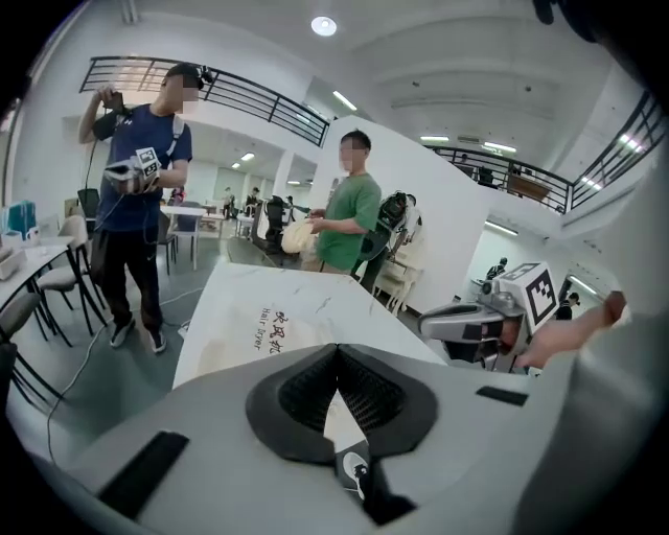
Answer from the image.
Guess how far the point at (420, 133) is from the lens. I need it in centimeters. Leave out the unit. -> 526.9
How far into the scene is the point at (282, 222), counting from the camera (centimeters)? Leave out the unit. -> 323.4
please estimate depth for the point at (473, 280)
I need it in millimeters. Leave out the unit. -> 3384
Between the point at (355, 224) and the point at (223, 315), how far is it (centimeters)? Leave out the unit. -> 78.0
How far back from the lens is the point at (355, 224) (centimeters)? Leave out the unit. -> 90.0
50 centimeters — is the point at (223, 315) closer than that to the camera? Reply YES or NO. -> YES
